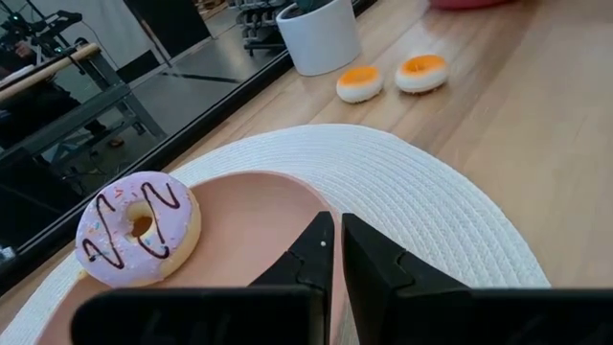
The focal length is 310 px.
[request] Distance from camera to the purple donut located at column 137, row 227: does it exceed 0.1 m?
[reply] Yes
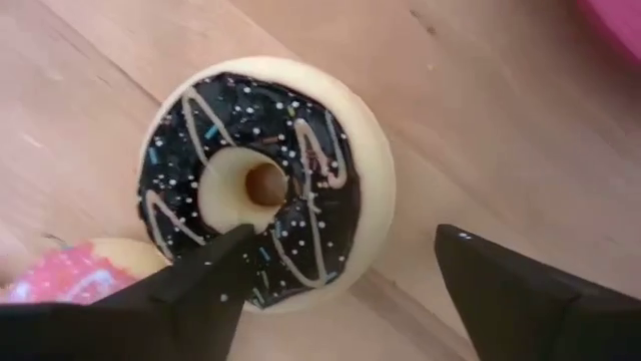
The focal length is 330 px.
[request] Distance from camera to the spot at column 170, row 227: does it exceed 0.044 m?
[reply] Yes
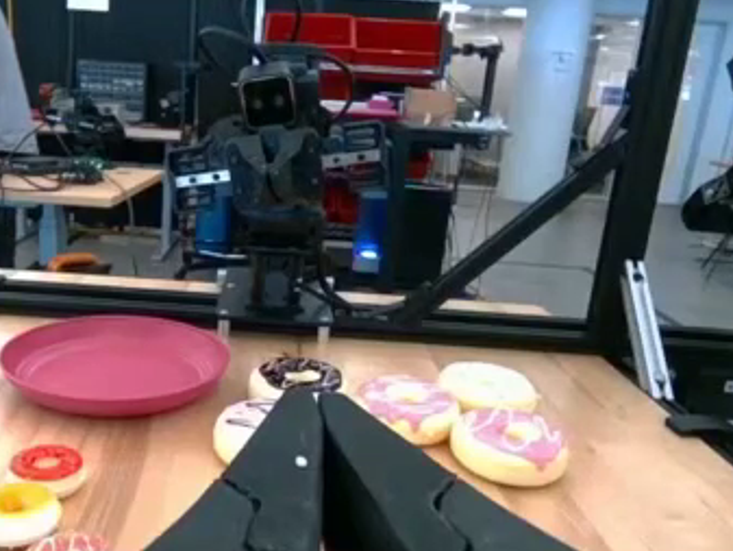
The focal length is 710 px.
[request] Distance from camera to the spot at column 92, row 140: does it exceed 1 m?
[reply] Yes
